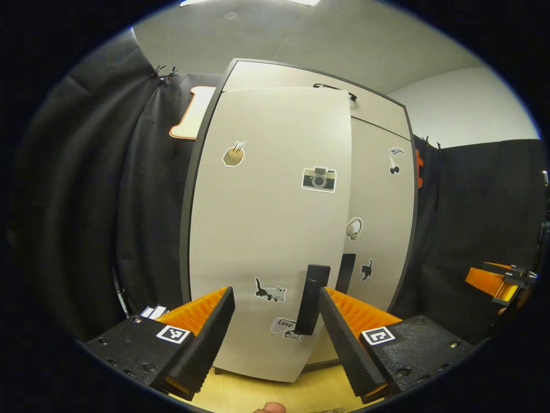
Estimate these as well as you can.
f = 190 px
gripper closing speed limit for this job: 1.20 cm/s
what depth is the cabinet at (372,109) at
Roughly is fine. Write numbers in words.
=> Thirty-five centimetres
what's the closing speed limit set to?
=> 1.20 cm/s
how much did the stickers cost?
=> i can't tell what they cost from a photo.
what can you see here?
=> a light cabinet with stickers and dark handles, black curtains, gripper jaws
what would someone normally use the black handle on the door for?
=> it's for gripping so you can pull the door open or push it shut.
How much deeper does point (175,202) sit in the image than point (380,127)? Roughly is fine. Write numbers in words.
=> Twenty-one centimetres
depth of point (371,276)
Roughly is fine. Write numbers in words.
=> Thirty-three centimetres
